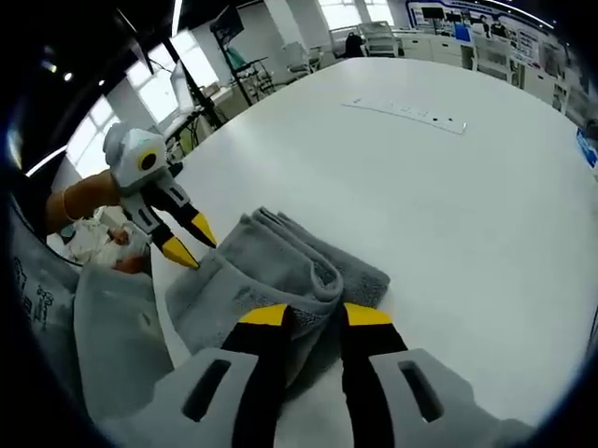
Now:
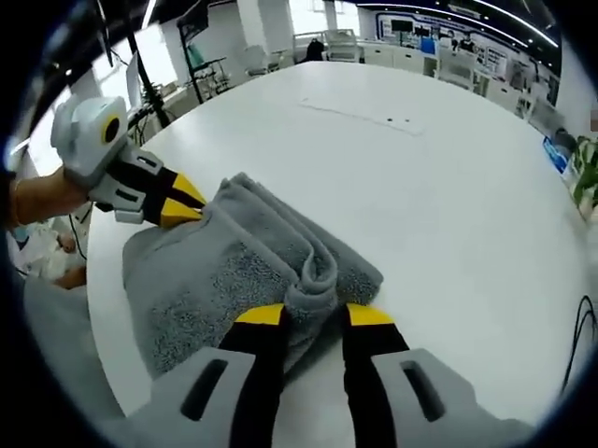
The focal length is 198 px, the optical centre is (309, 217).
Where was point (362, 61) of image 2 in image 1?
[401, 52]
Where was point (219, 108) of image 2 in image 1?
[273, 108]
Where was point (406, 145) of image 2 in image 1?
[448, 142]
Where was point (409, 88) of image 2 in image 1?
[449, 84]
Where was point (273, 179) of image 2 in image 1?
[337, 174]
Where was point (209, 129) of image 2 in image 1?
[269, 128]
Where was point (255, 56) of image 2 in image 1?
[295, 53]
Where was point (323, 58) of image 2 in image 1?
[363, 51]
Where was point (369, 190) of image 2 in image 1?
[417, 183]
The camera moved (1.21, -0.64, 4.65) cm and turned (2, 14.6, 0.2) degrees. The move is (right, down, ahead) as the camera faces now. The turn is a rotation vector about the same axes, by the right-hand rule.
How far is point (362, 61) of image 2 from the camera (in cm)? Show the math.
Match in image 1: (401, 52)
Lens distortion: too large to triangulate
Estimated depth ≈ 197.1 cm
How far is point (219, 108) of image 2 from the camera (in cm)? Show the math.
Match in image 1: (273, 108)
Lens distortion: too large to triangulate
Estimated depth ≈ 47.8 cm
